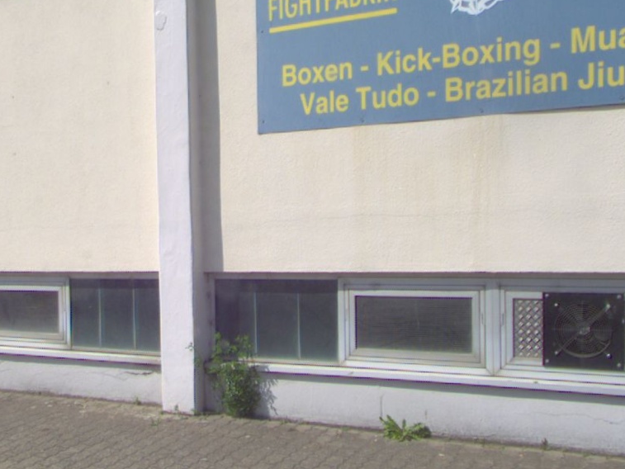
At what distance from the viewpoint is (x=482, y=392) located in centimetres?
525

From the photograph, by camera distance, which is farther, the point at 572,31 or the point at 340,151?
the point at 340,151

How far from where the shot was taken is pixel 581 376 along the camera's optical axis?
202 inches

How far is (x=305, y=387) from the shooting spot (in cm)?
566

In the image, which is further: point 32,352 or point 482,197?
point 32,352

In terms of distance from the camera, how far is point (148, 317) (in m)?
6.07

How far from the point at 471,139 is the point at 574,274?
3.23 ft

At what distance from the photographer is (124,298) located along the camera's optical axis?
20.4 feet

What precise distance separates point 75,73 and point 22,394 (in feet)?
8.60

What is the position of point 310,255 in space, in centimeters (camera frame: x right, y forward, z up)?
(-3, 568, -14)

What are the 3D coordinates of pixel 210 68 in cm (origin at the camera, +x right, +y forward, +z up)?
(-75, 589, 116)

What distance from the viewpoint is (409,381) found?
5390 millimetres

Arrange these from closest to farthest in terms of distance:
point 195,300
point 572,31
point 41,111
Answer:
point 572,31 < point 195,300 < point 41,111

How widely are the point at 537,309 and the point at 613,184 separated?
2.67 ft

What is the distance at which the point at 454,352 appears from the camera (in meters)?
5.33

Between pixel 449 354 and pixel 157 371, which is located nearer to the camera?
pixel 449 354

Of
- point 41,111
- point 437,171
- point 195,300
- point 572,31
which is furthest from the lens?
point 41,111

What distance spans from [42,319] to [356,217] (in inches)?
112

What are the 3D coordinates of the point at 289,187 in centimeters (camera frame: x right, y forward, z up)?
(-17, 571, 31)

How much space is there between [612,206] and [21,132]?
4455 mm

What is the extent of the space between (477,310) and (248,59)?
2264 mm

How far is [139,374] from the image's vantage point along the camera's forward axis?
6.15m

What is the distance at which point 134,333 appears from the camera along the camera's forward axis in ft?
20.3
